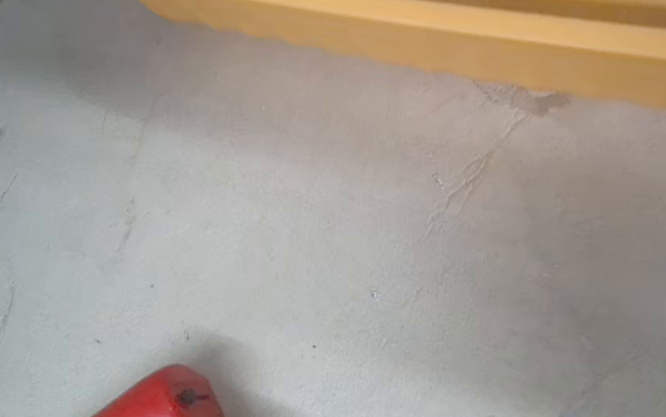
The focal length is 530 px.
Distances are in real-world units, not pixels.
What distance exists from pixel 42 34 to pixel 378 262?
0.818 ft

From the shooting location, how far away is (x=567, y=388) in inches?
7.55

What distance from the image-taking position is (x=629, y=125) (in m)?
0.208

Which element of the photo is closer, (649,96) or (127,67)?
(649,96)

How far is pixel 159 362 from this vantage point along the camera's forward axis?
260 mm

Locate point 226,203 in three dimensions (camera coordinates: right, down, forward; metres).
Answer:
(-0.050, -0.001, 0.268)

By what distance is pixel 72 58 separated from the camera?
0.330m

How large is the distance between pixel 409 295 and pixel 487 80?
3.52 inches

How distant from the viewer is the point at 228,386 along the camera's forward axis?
244 millimetres

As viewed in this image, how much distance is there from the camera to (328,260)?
0.791ft

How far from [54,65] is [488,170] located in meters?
0.258

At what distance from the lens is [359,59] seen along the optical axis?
0.260m

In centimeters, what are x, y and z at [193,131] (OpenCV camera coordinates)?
(-6.9, -3.5, 28.6)

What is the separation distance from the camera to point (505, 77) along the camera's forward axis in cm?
20.9

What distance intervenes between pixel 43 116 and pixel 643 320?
0.324m

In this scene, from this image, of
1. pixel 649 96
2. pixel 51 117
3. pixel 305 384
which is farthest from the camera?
pixel 51 117

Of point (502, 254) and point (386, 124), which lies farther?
point (386, 124)

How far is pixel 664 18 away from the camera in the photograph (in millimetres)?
210

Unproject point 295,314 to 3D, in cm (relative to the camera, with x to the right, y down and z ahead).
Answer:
(-1.5, 4.5, 24.1)

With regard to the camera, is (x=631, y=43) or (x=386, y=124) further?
(x=386, y=124)

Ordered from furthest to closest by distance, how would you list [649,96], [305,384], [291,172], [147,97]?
1. [147,97]
2. [291,172]
3. [305,384]
4. [649,96]

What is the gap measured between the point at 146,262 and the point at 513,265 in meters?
0.179

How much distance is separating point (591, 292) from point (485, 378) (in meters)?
0.052
